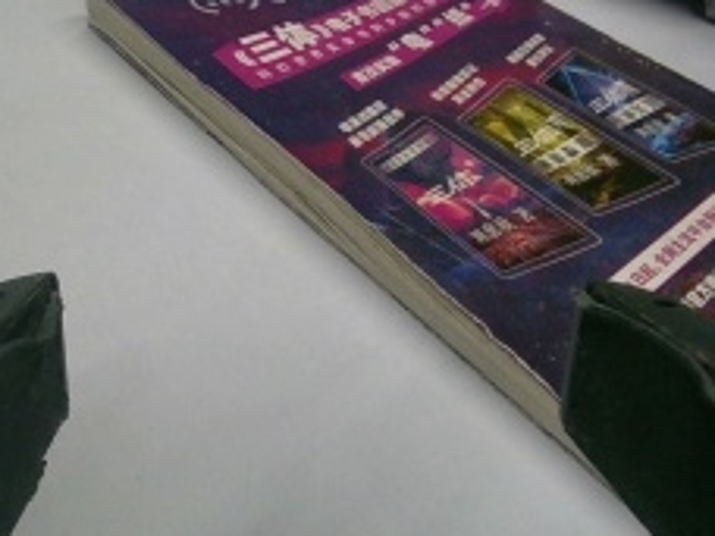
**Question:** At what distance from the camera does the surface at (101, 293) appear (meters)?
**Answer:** 0.167 m.

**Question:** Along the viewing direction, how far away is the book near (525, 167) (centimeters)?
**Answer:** 23.2 cm.

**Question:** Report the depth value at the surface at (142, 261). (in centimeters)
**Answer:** 17.8 cm.

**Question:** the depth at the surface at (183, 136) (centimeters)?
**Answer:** 21.7 cm.

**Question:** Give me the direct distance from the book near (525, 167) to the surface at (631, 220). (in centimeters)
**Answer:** 3.6 cm.

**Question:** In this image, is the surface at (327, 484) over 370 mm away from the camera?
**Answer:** No.

